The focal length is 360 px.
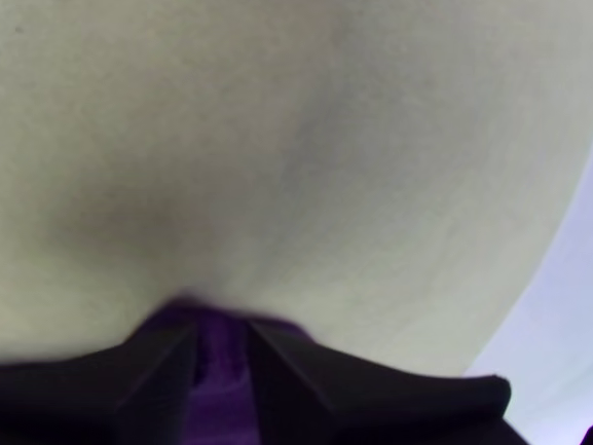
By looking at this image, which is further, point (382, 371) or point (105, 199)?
point (105, 199)

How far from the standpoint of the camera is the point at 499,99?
11.5cm

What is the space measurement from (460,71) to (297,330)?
13.2cm

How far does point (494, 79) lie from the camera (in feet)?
0.355

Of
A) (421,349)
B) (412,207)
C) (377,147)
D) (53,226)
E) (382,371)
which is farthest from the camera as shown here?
(421,349)

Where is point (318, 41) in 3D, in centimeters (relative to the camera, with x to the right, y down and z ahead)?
(0.7, -4.5, 8.1)

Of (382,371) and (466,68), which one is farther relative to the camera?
(466,68)

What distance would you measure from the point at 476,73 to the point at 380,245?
77 millimetres

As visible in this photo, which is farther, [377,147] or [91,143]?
[377,147]

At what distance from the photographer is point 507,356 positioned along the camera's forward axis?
1.375ft

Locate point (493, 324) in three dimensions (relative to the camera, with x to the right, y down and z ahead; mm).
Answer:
(201, 94, 304)

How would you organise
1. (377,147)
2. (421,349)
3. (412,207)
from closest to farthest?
(377,147) < (412,207) < (421,349)

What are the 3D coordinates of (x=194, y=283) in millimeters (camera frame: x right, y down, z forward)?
(-36, 21, 120)

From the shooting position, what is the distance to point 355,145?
4.18 inches

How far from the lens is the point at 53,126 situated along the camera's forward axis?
68mm

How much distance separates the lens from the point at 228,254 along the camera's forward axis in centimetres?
11.7

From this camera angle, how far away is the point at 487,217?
16.4cm

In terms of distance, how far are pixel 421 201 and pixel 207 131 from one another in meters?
0.089

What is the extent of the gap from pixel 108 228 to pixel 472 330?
30.2cm

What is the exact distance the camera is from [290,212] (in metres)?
0.114

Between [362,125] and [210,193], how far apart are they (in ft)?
0.161

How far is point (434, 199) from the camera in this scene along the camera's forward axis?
13.7cm
